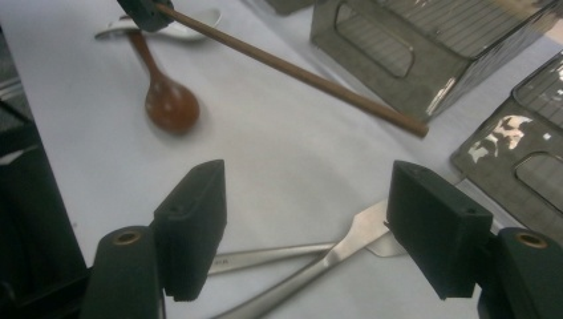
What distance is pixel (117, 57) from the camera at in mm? 283
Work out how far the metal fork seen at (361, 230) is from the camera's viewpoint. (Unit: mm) 196
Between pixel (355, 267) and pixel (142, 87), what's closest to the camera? pixel (355, 267)
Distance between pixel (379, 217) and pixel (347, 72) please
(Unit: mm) 152
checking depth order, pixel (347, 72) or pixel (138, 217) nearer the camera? pixel (138, 217)
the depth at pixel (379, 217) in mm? 199
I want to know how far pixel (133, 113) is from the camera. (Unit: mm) 249
